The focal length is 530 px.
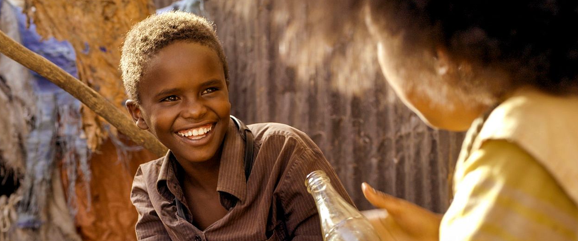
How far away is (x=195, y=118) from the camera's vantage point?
1.62 meters

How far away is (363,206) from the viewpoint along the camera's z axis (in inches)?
121

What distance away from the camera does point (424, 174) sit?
9.13 ft

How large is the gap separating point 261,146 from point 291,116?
4.89ft

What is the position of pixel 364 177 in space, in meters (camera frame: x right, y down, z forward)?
(0.42, 0.32, 2.99)

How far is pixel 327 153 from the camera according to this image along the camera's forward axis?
3.07 meters

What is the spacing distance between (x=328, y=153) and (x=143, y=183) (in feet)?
4.46

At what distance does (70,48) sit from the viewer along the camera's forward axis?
328 centimetres

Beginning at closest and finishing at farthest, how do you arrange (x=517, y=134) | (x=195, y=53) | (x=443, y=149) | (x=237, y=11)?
(x=517, y=134) < (x=195, y=53) < (x=443, y=149) < (x=237, y=11)

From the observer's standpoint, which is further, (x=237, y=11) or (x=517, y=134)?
(x=237, y=11)

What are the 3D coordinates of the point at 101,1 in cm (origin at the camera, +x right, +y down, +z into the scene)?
(-111, -71, 315)

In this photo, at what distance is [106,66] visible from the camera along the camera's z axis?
3123 millimetres

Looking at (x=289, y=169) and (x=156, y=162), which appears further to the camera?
(x=156, y=162)

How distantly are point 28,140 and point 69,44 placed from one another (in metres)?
0.71

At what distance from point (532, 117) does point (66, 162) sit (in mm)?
3278

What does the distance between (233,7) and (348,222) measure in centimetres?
261

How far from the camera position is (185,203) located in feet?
5.80

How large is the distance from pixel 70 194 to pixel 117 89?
0.90 metres

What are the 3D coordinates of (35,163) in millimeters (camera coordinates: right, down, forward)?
(-1643, 277, 3456)

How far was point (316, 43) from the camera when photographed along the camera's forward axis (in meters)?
0.91

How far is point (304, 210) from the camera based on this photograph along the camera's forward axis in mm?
1613

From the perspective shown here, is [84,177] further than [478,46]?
Yes

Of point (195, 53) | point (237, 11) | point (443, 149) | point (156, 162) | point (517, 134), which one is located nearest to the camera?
point (517, 134)
